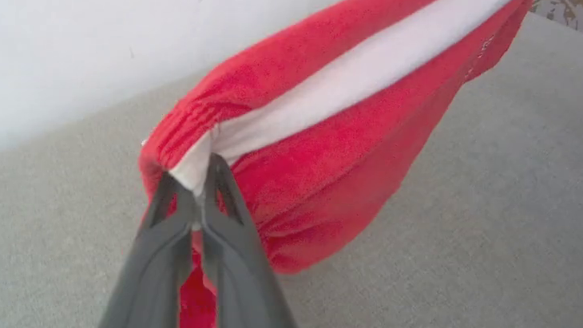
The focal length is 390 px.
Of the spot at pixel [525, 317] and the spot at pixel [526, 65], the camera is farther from the spot at pixel [526, 65].
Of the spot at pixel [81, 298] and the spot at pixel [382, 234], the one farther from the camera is the spot at pixel [382, 234].
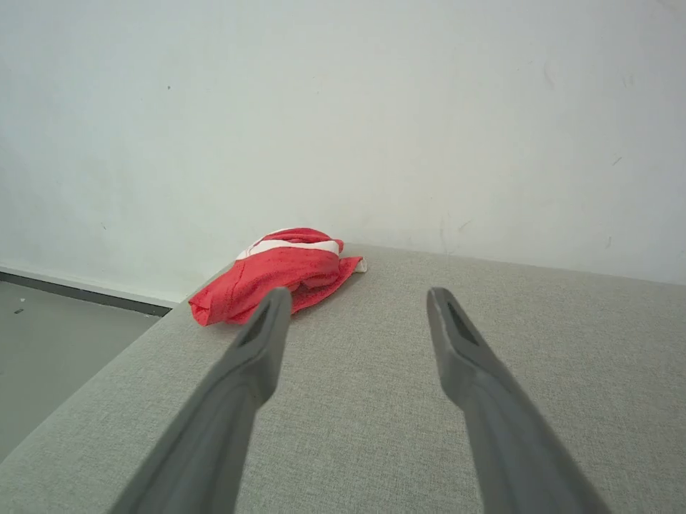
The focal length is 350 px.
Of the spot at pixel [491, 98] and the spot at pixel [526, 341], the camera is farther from the spot at pixel [491, 98].
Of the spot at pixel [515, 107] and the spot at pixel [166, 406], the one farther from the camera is the spot at pixel [515, 107].
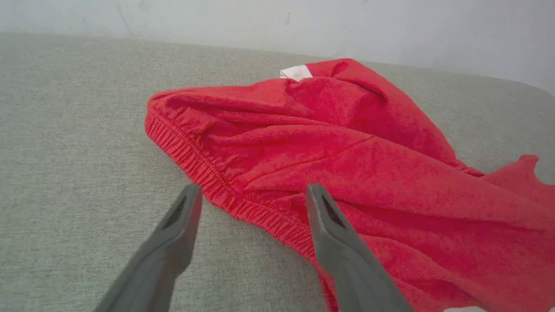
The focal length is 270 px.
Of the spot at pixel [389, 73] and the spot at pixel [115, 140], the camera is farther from the spot at pixel [389, 73].
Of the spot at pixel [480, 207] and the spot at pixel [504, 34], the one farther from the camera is the spot at pixel [504, 34].
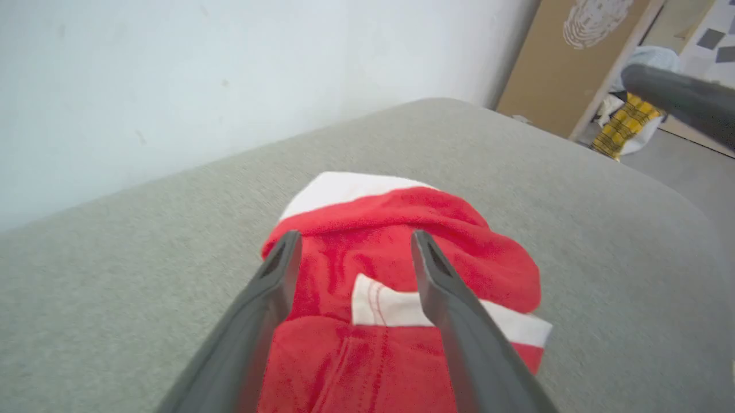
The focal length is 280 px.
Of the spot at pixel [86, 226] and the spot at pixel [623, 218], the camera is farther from the spot at pixel [623, 218].
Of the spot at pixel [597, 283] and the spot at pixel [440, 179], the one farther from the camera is the spot at pixel [440, 179].
